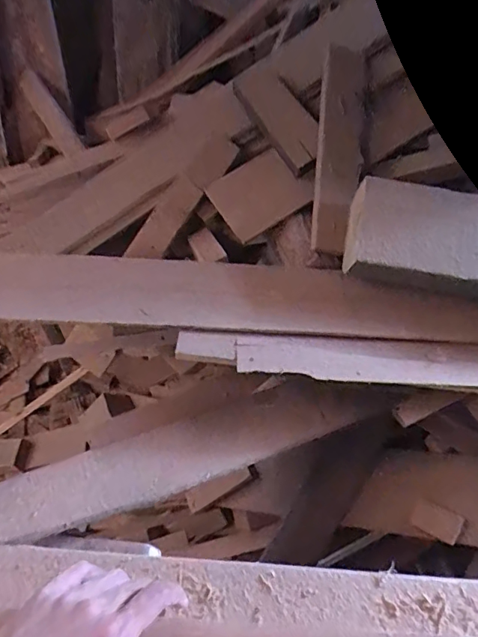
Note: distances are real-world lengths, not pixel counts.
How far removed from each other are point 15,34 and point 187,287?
785 millimetres

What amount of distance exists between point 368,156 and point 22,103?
2.757ft

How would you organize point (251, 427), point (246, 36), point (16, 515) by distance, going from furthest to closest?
point (246, 36) → point (251, 427) → point (16, 515)

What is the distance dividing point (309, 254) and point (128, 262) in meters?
0.236

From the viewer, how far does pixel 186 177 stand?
74.4cm

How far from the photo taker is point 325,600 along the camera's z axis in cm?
43.2

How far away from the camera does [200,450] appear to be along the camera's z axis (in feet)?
1.887

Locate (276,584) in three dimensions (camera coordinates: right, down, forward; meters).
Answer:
(0.033, 0.233, 0.441)

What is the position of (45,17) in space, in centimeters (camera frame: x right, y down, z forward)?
(-41.2, -64.0, 107.2)

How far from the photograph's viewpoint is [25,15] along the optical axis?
0.998 m

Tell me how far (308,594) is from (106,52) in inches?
54.41

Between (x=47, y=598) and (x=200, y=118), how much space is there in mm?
704

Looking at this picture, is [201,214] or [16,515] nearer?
[16,515]

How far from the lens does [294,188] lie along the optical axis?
0.756 metres

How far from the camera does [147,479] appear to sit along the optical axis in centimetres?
55.3

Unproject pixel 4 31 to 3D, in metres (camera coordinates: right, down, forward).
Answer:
(-0.438, -0.535, 0.939)

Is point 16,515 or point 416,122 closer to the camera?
point 16,515

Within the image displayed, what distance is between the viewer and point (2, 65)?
103.4 cm

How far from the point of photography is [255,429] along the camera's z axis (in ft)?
1.956

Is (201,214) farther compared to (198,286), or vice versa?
(201,214)

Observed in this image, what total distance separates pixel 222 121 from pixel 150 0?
1.785ft

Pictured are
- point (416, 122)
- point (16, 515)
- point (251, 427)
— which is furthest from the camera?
point (416, 122)

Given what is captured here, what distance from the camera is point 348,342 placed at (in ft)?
1.941
